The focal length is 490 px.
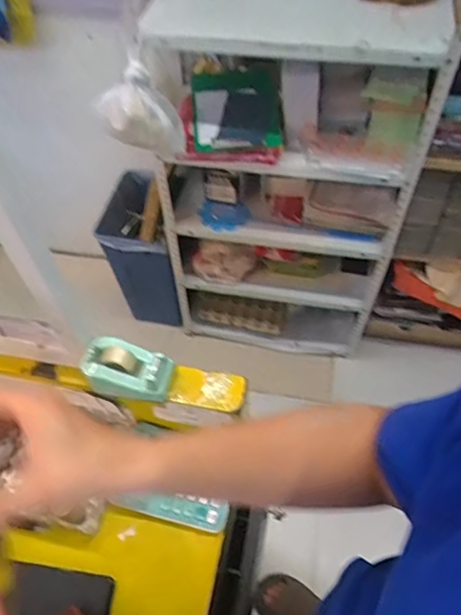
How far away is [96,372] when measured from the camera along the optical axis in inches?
22.36

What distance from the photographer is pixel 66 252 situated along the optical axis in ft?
6.038

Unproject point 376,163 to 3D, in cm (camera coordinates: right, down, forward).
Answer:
(30.8, -30.4, 103.7)

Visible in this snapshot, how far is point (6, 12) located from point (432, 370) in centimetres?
161.3

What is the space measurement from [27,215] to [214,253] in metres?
0.746

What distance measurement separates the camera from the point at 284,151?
109.0 cm

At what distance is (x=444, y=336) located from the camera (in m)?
1.634

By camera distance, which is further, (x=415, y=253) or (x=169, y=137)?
(x=415, y=253)

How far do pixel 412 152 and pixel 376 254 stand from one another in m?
0.328

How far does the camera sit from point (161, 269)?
1.474m

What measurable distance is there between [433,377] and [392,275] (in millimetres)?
482

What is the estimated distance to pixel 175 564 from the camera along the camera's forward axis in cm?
58.5

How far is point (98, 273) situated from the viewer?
6.183 feet

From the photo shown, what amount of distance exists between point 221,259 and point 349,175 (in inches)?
19.01

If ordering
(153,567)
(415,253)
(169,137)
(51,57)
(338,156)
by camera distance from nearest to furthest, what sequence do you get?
(153,567) → (169,137) → (338,156) → (51,57) → (415,253)

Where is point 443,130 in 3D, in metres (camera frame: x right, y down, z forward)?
(0.443, -0.369, 1.027)

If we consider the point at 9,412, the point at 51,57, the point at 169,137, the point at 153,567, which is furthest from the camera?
the point at 51,57

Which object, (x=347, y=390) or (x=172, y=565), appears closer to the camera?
(x=172, y=565)

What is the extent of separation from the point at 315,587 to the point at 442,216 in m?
1.024

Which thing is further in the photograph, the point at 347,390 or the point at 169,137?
the point at 347,390

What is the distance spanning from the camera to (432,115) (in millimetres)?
877

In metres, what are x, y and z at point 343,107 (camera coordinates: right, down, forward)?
(0.237, -0.419, 1.032)

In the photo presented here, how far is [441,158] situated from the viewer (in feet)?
3.653
